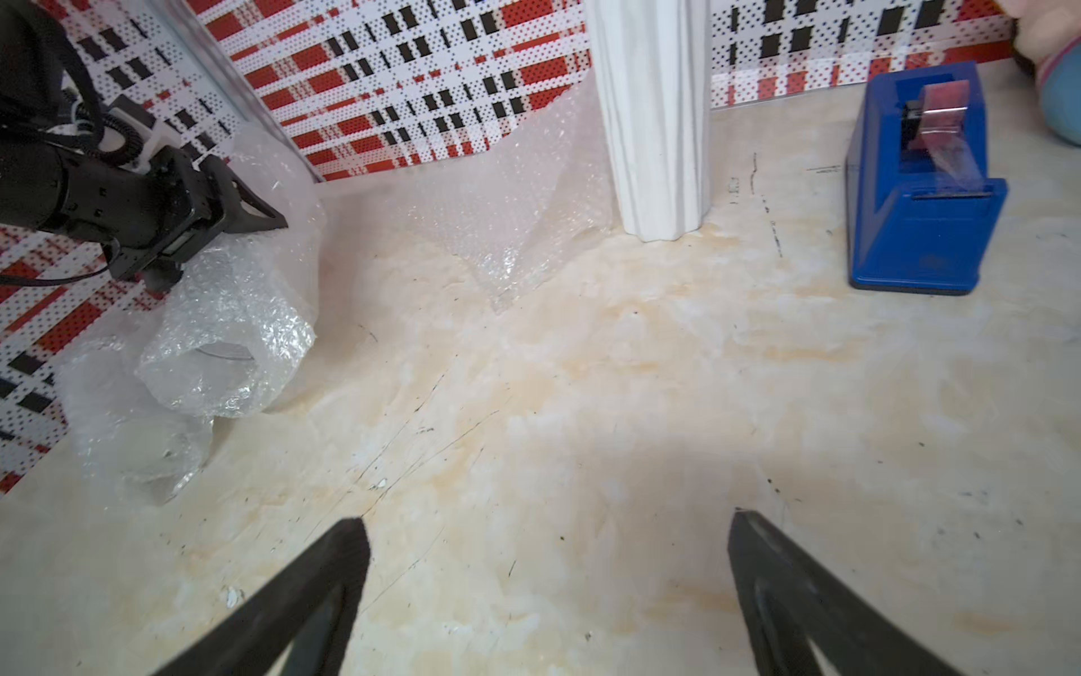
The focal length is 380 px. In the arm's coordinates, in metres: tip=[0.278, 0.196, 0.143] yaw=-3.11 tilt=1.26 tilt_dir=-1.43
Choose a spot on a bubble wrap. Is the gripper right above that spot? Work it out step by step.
Bubble wrap: pixel (249, 297)
Where the gripper would land: (630, 640)
Offset right in the image ≈ -0.272 m
Offset up in the image ≈ 0.213 m
Image right, in the arm's axes = (cos(yaw), sin(yaw)) = (cos(-3.11), sin(-3.11)) = (-1.000, -0.032)
Image up, in the arm's axes = (-sin(yaw), cos(yaw)) = (0.032, -1.000)
Move = offset right × image right + offset up × image up = -0.272 × (-1.000, -0.032) + 0.213 × (0.032, -1.000) = (0.279, -0.204) m
New position = tip + move = (0.278, 0.196) + (0.279, -0.204) = (0.557, -0.008) m
Distance to move = √(0.279² + (-0.204)²) = 0.346 m
Lined up (within 0.02 m)? 0.346 ≥ 0.02, so no
